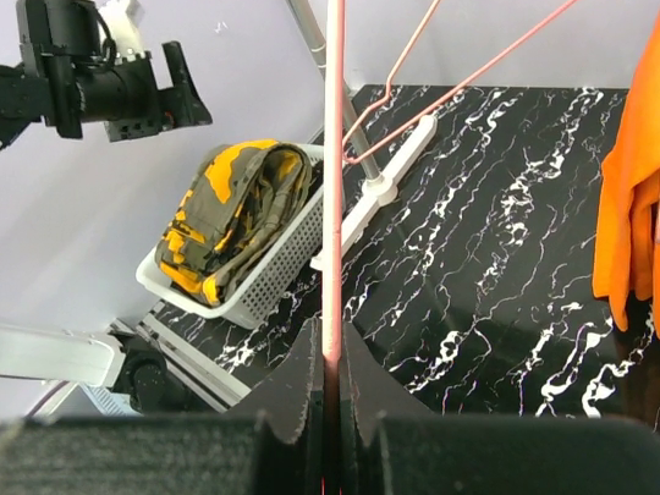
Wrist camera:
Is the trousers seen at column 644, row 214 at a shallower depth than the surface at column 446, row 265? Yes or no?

yes

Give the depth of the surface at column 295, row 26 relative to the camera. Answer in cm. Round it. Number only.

106

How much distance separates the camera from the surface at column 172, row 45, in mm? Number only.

589

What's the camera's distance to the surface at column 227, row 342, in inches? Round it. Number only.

30

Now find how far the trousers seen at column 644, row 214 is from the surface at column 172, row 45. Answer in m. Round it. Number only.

0.54

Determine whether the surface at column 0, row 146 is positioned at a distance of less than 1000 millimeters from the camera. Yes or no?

yes

